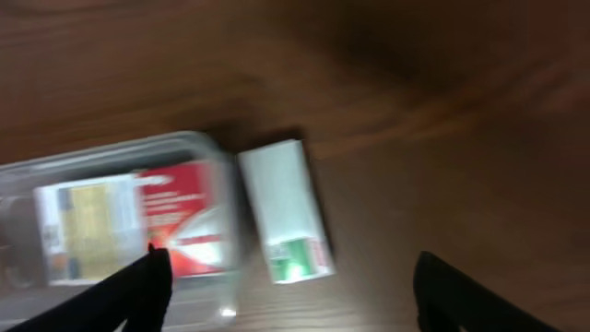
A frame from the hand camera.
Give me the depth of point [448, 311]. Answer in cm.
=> Approximately 7.6 cm.
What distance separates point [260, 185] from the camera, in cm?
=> Close to 26.3 cm.
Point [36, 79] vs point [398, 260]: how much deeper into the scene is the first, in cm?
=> Estimated 5.6 cm.
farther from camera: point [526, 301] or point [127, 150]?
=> Point [127, 150] is further away.
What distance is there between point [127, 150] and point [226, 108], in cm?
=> 11.2 cm
